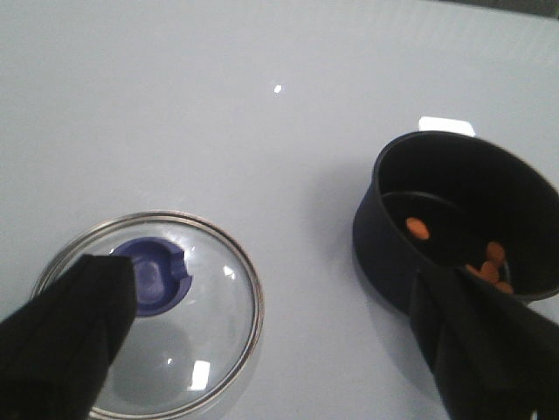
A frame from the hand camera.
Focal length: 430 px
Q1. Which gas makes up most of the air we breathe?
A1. Nitrogen

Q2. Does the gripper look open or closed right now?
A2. The gripper looks open, with a wide gap between its two fingers.

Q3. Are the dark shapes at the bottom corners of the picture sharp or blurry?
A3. Blurry

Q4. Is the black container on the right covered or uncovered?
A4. Uncovered

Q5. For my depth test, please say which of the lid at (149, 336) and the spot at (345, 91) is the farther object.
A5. The spot at (345, 91).

